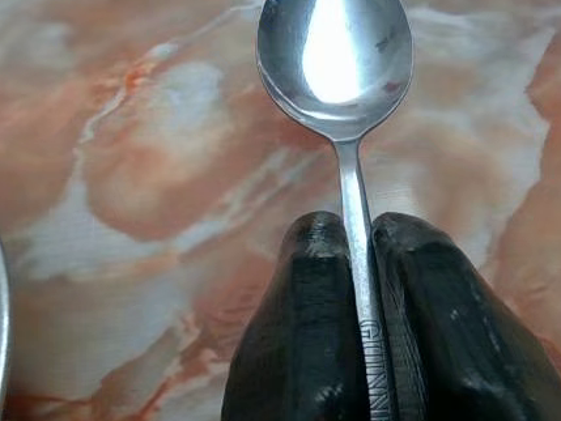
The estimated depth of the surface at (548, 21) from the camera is 234mm.
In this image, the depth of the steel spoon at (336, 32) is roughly 140mm.
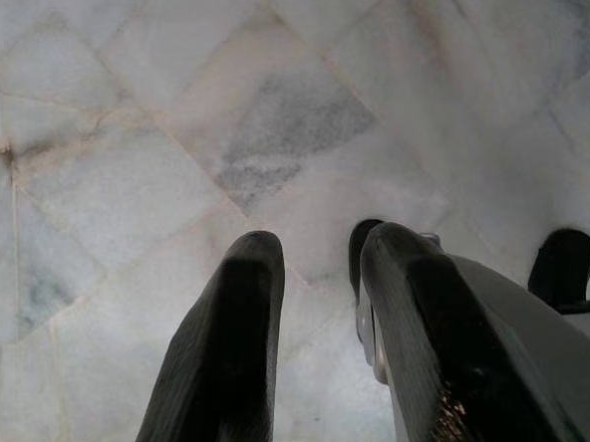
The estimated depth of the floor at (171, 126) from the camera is 658mm.
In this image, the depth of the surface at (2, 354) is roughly 703mm.
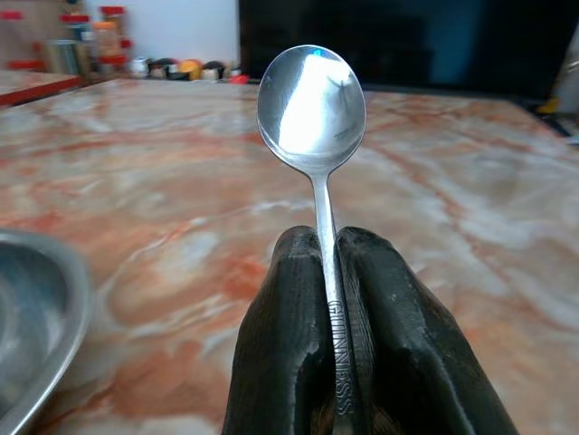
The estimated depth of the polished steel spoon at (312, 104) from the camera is 132mm.
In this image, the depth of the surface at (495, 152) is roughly 468mm.
